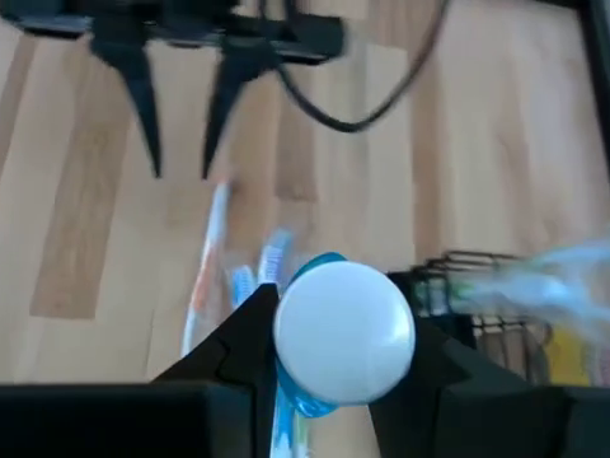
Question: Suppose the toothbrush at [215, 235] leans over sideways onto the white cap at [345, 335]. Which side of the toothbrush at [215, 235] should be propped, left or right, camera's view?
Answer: right

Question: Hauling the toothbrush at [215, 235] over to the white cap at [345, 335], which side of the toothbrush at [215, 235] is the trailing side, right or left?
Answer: left

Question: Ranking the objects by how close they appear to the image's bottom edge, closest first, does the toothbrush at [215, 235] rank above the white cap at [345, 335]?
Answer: no

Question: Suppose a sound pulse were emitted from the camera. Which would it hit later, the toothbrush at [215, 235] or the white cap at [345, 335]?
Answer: the toothbrush

